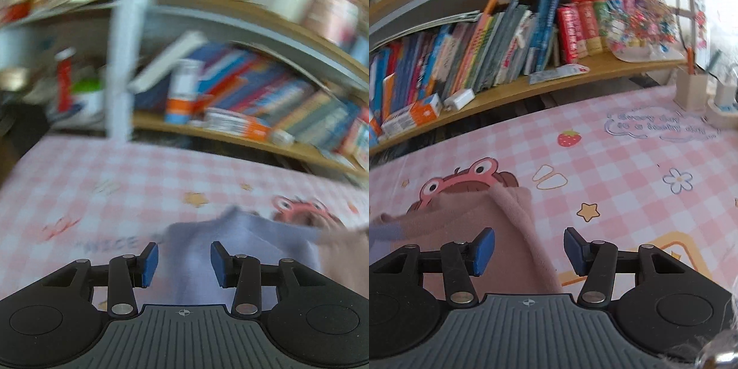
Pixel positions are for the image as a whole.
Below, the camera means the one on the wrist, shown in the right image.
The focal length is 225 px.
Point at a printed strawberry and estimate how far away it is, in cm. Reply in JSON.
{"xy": [568, 138], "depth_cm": 34.8}
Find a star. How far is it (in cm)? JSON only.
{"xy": [588, 211], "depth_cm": 24.8}
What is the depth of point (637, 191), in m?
0.248
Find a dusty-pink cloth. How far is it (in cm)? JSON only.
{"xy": [462, 228], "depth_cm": 24.7}
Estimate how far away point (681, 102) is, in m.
0.329
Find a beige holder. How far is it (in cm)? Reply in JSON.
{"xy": [690, 91], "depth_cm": 29.7}
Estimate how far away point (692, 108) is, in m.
0.317
